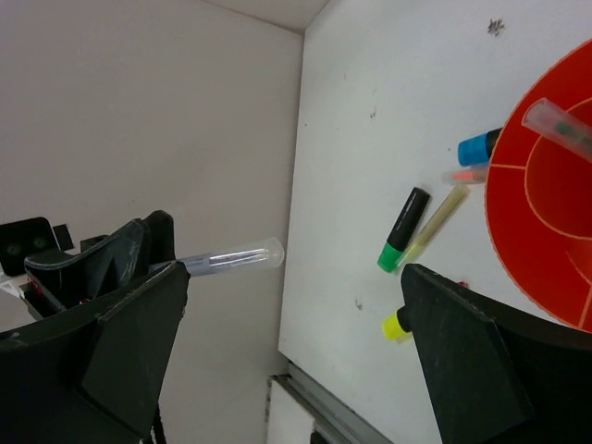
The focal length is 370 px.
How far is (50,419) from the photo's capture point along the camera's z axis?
0.069 meters

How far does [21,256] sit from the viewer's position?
0.900 feet

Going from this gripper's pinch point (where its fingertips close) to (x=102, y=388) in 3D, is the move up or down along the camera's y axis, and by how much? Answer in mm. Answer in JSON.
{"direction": "down", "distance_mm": 20}

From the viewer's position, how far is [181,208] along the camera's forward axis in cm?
69.9

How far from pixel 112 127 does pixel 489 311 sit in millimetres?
702

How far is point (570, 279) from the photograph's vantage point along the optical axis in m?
0.215

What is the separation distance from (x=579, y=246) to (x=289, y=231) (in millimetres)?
578

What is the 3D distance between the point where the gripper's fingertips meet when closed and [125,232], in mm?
111

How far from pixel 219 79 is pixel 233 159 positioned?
6.55 inches

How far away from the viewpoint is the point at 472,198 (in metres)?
0.348

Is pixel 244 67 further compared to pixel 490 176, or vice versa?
pixel 244 67

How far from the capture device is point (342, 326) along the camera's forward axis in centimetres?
53.4

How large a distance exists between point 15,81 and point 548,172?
74.6cm

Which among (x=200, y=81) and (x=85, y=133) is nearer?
(x=85, y=133)

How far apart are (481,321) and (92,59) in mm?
756

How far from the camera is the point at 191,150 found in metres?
0.711

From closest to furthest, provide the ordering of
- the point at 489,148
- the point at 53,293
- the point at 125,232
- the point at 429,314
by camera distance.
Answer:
the point at 429,314 → the point at 125,232 → the point at 53,293 → the point at 489,148

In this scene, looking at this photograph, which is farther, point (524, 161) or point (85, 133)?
point (85, 133)

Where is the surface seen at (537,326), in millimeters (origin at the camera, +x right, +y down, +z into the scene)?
(55, 24, 80)

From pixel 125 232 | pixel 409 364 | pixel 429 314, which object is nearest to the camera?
pixel 429 314

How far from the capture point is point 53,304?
244 millimetres

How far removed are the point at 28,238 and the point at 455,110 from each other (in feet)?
1.347

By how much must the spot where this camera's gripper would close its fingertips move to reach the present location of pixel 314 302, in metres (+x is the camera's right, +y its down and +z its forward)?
(0.038, 0.121, 0.476)

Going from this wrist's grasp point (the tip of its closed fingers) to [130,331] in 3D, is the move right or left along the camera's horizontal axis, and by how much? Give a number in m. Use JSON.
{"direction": "left", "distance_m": 0.045}

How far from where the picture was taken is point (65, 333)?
0.077 meters

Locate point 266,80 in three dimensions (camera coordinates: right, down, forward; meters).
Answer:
(-0.056, -0.301, 0.784)

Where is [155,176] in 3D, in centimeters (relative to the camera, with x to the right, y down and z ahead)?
(-25.7, -8.3, 68.1)
